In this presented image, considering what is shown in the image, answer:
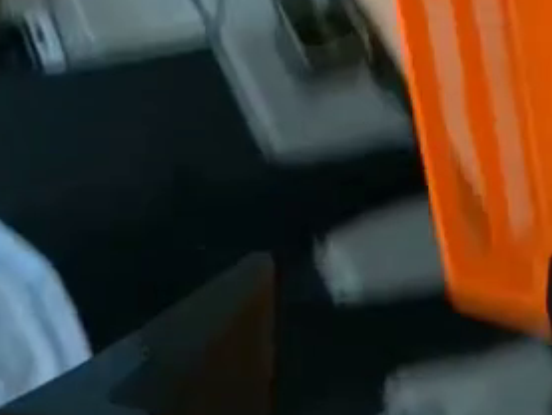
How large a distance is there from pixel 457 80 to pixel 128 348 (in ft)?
0.782

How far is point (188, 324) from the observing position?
0.264ft

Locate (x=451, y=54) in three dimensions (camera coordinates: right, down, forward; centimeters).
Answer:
(7.8, -6.8, 27.8)

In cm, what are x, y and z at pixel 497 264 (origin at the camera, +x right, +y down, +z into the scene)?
(10.1, 2.6, 28.6)

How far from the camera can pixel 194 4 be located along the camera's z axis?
2.661 m

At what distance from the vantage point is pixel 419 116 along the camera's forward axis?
0.278m

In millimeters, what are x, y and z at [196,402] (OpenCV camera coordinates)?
(-8, 20, 70)

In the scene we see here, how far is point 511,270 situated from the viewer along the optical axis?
0.282 metres

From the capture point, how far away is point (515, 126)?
0.956 feet

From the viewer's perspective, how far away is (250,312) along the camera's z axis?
0.287ft

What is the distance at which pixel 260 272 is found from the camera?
0.097m

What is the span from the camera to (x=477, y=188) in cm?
29.4

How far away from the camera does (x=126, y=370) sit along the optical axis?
0.228 feet
